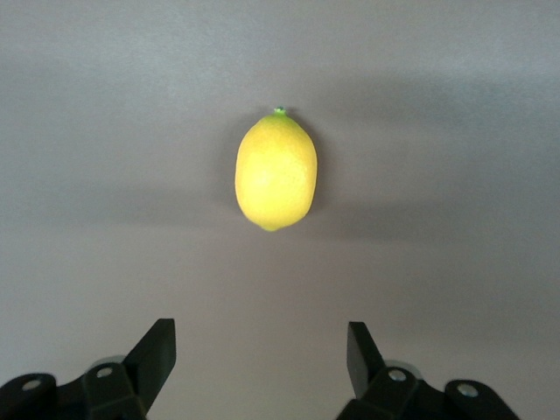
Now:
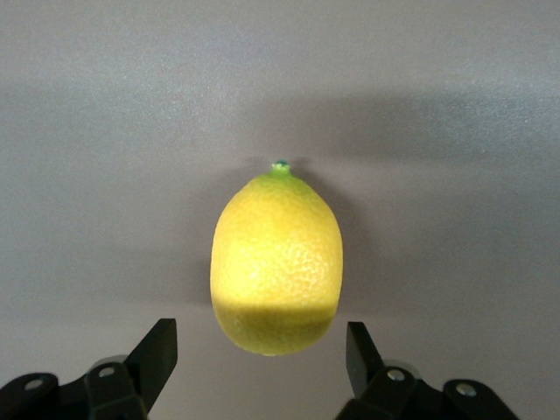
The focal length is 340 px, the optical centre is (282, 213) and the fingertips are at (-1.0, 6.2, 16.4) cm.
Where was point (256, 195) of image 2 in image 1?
[265, 126]
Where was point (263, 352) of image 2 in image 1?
[268, 225]
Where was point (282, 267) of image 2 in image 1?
[280, 167]
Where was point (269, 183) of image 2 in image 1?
[272, 119]
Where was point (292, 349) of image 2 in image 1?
[285, 221]
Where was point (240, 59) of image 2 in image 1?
[254, 39]
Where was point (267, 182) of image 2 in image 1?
[271, 119]
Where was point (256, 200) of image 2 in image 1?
[265, 129]
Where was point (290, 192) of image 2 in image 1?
[285, 125]
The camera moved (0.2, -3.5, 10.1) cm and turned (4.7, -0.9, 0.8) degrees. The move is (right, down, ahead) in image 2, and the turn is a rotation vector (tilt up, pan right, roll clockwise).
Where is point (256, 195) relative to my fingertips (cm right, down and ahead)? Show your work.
In image 1: (265, 126)
Lens distortion: small
Without the rotation = (265, 126) rotated by (-4.7, 0.9, -0.8) degrees = (270, 155)
Parallax in y = 155 - 195 = -40 px
Pixels from centre = 155 - 213 = -58 px
Depth = (focal length · move down - pixels from centre · move ahead) / parallax = (340 · (-3.5) - (-58) · 10.1) / (-40) = (-1190 - (-585.8)) / (-40) = -604.2 / (-40) = 15.1 cm
Right of the camera = (x - centre x) · depth / focal length = (256 - 282) · 15.1 / 340 = -1.2 cm
Down from the camera = (y - centre y) · depth / focal length = (195 - 213) · 15.1 / 340 = -0.8 cm
Offset = (right, down, depth) - fingertips = (-1.2, -0.8, 15.1) - (-1.0, 6.2, 16.4) = (-0.2, -7.0, -1.3) cm
Would closing now pinch that exact spot? no
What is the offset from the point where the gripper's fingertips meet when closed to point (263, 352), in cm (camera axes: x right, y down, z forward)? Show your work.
In image 1: (268, 225)
Lens distortion: small
Without the rotation = (268, 225) rotated by (-4.7, 0.9, -0.8) degrees = (274, 253)
Parallax in y = 253 - 352 = -99 px
Pixels from centre = 253 - 213 = 40 px
Depth = (focal length · move down - pixels from centre · move ahead) / parallax = (340 · (-3.5) - 40 · 10.1) / (-99) = (-1190 - 404) / (-99) = -1594 / (-99) = 16.1 cm
Right of the camera = (x - centre x) · depth / focal length = (263 - 282) · 16.1 / 340 = -0.9 cm
Down from the camera = (y - centre y) · depth / focal length = (352 - 213) · 16.1 / 340 = 6.6 cm
Offset = (right, down, depth) - fingertips = (-0.9, 6.6, 16.1) - (-1.0, 6.2, 16.4) = (0.1, 0.4, -0.3) cm
Would closing now pinch that exact spot? yes
